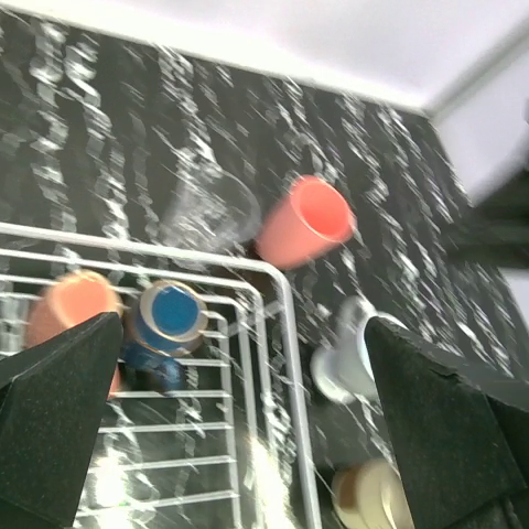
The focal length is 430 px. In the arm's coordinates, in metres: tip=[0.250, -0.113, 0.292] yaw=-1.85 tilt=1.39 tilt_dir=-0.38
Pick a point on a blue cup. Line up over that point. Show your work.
Blue cup: pixel (171, 313)
Where the gripper would land: (94, 428)
Error right in the image ~ 0.028 m
Error up in the image ~ 0.076 m
Image right, in the arm's axes = (cos(yaw), sin(yaw)) = (cos(-1.85), sin(-1.85)) = (-0.276, -0.961)
Image up, in the arm's axes = (-sin(yaw), cos(yaw)) = (0.961, -0.276)
Move = error right * image right + error up * image up = 0.028 * (-0.276, -0.961) + 0.076 * (0.961, -0.276) = (0.065, -0.048) m
Target = tip + move = (0.250, -0.113) + (0.065, -0.048) = (0.315, -0.161) m
Length of the move = sqrt(0.065**2 + (-0.048)**2) = 0.081 m
Lined up already (within 0.02 m)? 0.081 >= 0.02, so no
